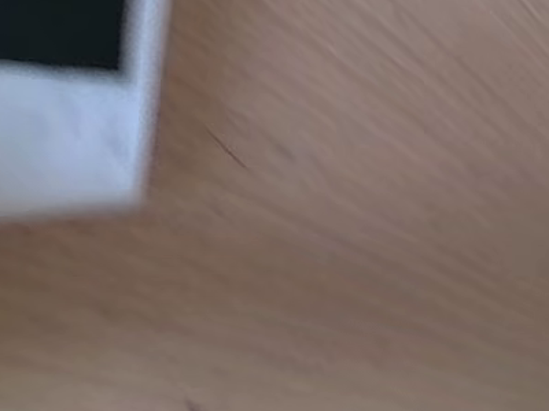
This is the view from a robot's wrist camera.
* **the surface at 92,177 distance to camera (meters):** 0.17
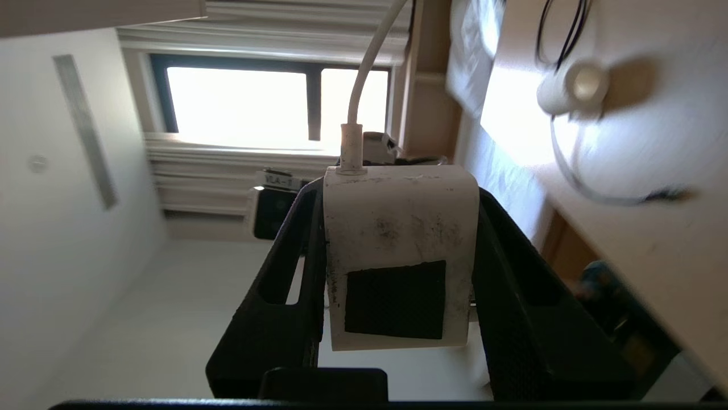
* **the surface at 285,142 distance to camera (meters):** 2.85
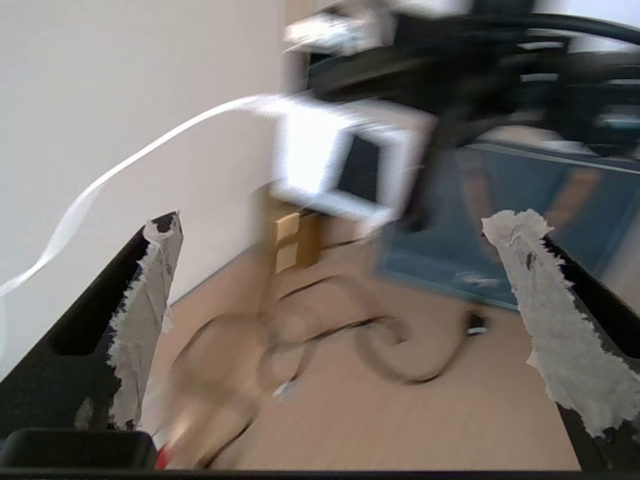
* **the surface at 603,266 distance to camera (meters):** 0.64
